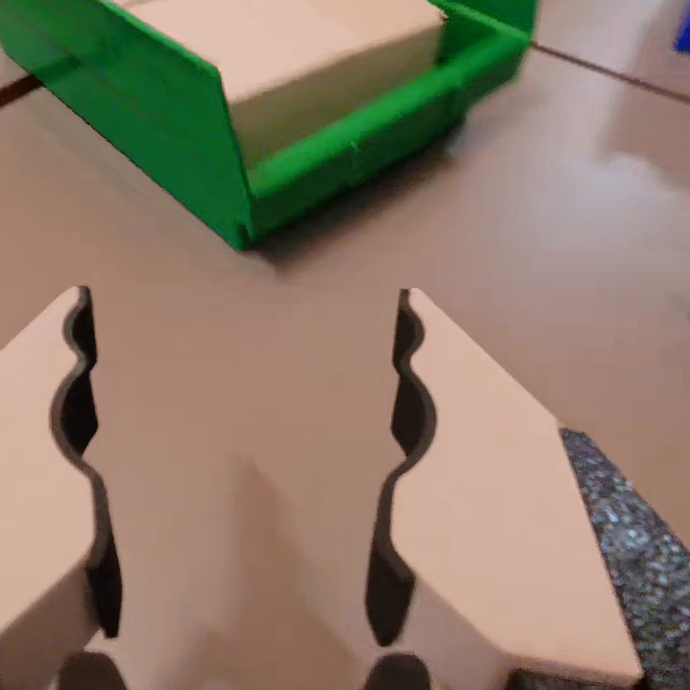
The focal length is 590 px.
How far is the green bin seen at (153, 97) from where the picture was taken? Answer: Roughly 257 millimeters from the viewpoint.
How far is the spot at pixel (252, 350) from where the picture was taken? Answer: Roughly 264 millimeters from the viewpoint.
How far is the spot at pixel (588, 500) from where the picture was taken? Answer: Roughly 86 millimeters from the viewpoint.
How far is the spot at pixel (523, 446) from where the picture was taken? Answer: Roughly 94 millimeters from the viewpoint.
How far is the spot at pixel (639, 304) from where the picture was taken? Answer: Roughly 309 millimeters from the viewpoint.
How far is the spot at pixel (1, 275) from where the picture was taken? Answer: Roughly 269 millimeters from the viewpoint.
